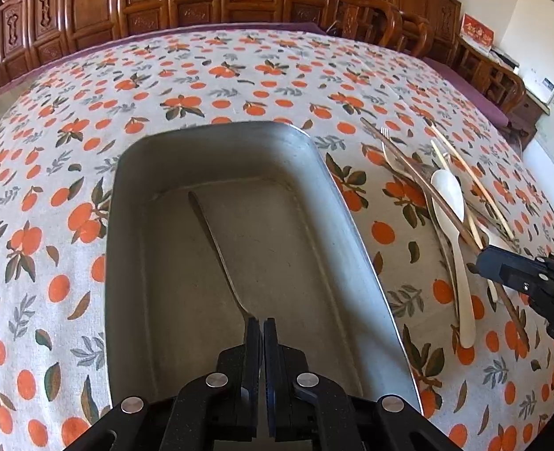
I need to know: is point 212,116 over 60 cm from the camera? no
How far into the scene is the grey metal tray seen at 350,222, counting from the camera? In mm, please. 134 mm
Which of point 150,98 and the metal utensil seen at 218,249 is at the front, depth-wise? the metal utensil seen at 218,249
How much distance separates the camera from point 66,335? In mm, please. 126 mm
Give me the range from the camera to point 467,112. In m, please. 0.433 m
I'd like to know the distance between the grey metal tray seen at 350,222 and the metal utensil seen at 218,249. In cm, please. 8.8 cm
